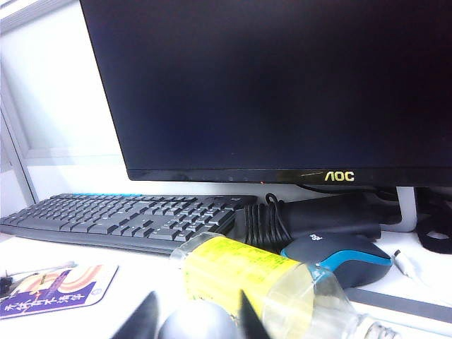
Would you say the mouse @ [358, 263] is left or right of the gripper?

Right

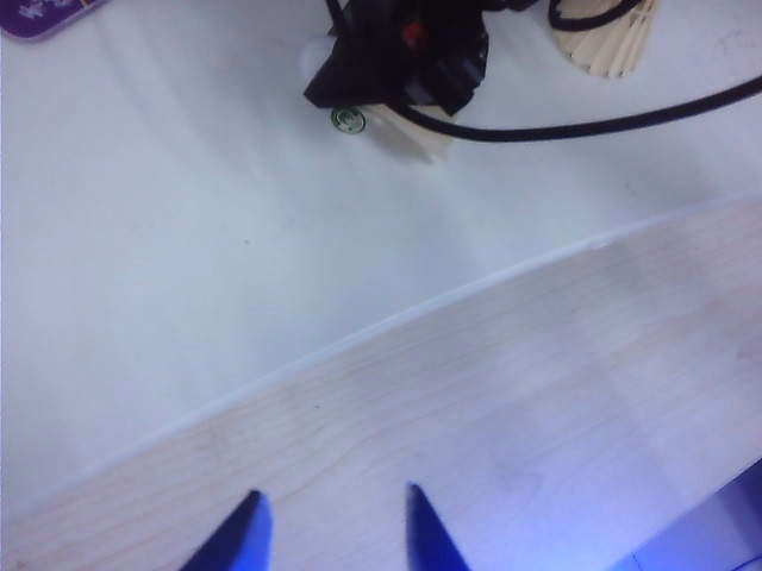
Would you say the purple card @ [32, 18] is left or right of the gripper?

Left

